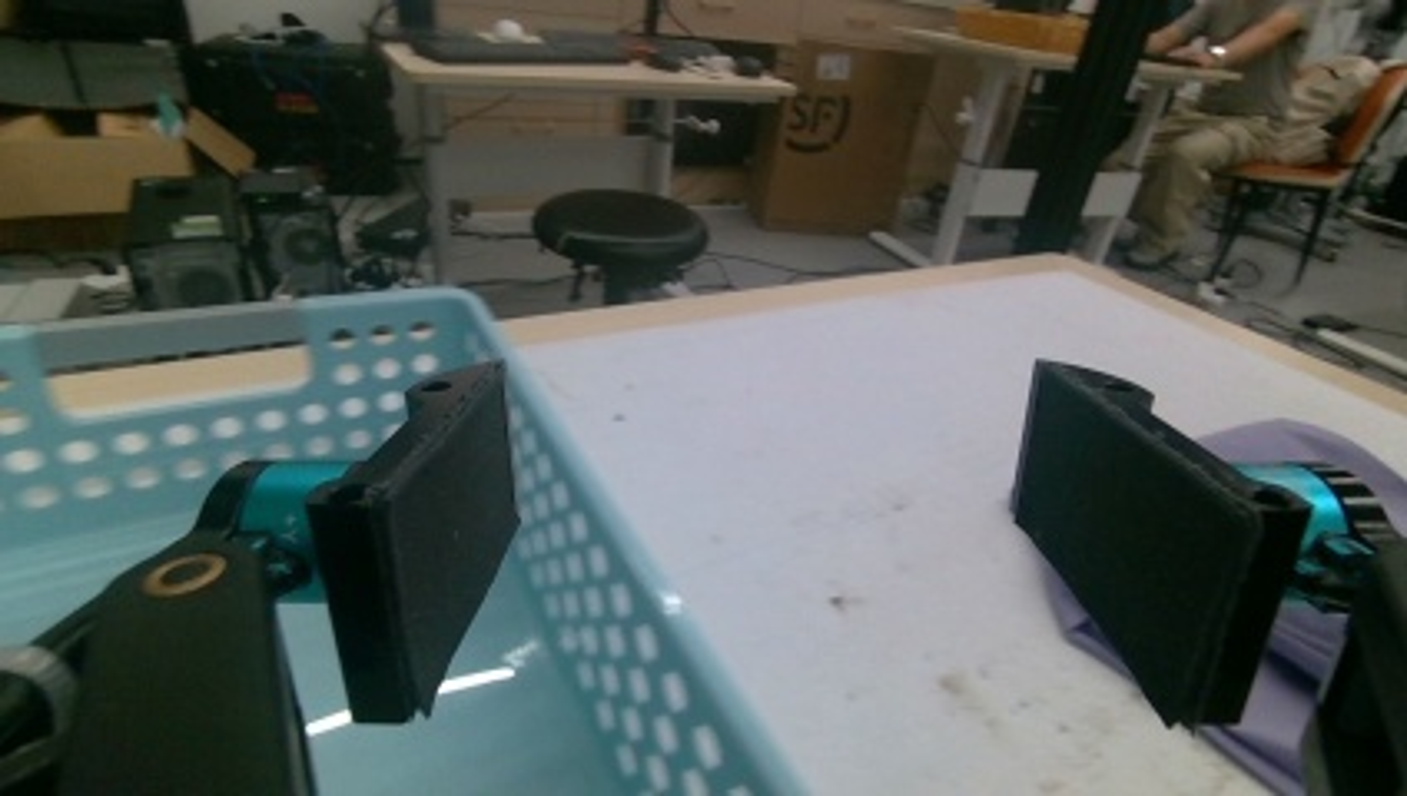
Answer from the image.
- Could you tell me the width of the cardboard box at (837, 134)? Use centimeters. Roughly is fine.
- approx. 55cm
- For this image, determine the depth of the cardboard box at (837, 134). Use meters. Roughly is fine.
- approx. 2.57m
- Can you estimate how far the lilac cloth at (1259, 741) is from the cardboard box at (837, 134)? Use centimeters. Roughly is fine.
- approx. 256cm
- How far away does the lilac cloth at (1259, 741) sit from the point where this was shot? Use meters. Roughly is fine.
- approx. 0.25m
